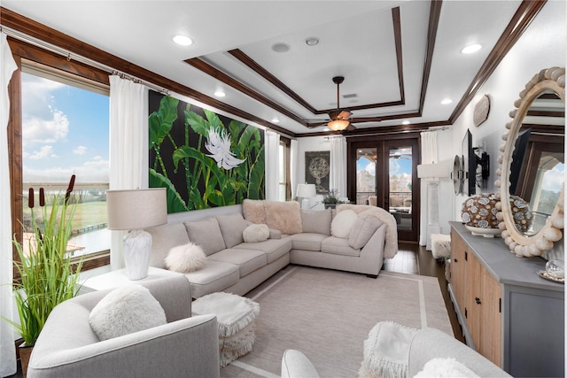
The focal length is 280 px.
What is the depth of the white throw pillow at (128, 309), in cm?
125.9
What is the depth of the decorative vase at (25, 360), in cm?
156.2
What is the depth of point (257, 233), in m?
3.92
